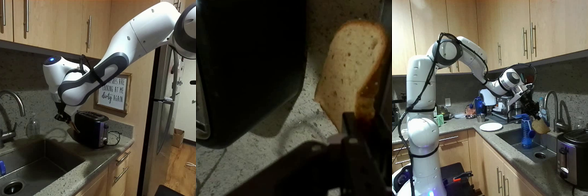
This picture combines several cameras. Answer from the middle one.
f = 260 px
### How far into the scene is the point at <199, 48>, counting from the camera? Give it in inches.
10.5 in

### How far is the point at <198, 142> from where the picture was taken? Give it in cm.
36.5 cm

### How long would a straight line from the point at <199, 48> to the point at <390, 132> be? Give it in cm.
20.7 cm

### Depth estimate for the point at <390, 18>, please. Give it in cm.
40.0 cm

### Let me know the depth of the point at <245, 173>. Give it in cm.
70.4 cm

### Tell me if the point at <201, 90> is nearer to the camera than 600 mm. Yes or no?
yes

